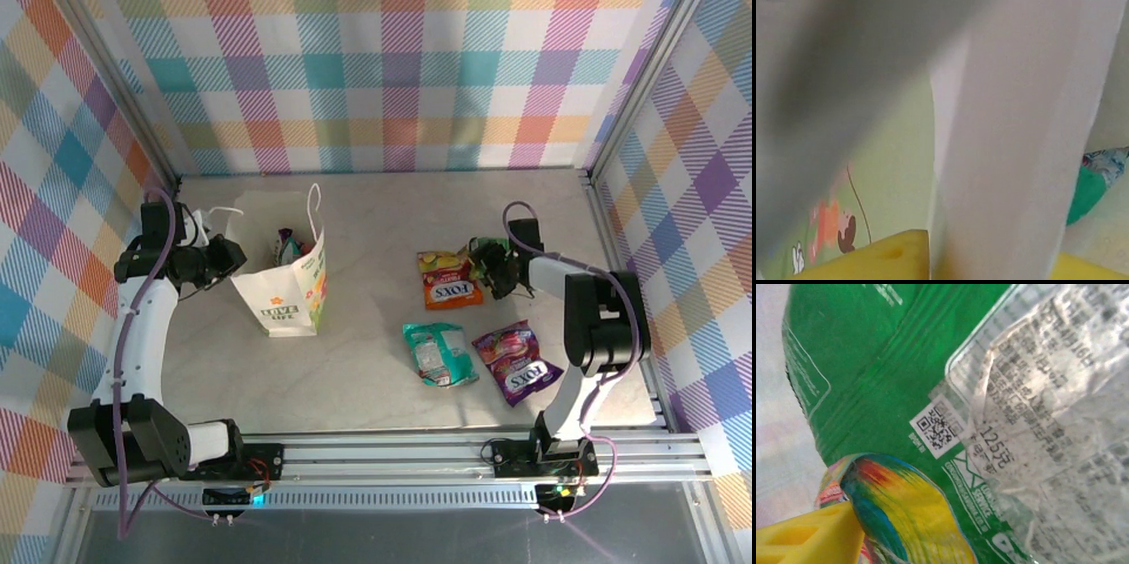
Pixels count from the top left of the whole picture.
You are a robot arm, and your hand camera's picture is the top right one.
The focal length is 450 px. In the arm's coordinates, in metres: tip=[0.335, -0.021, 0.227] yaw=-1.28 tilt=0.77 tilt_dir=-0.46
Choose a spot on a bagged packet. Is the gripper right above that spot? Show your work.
Bagged packet: pixel (1095, 179)
Going straight down, the gripper lands at: (760, 167)
Error right in the image ≈ 0.144 m
Error up in the image ≈ -0.004 m
Image right, in the arm's axes = (cos(yaw), sin(yaw)) = (cos(-1.28), sin(-1.28)) = (0.287, -0.958)
Image up, in the arm's axes = (-sin(yaw), cos(yaw)) = (0.958, 0.287)
Move = error right · image right + error up · image up = 0.144 · (0.287, -0.958) + (-0.004) · (0.958, 0.287) = (0.037, -0.139) m
Target = tip + move = (0.335, -0.021) + (0.037, -0.139) = (0.372, -0.160) m
Length of the move = √(0.037² + (-0.139)²) = 0.144 m
Lined up (within 0.02 m)? 0.144 ≥ 0.02, so no
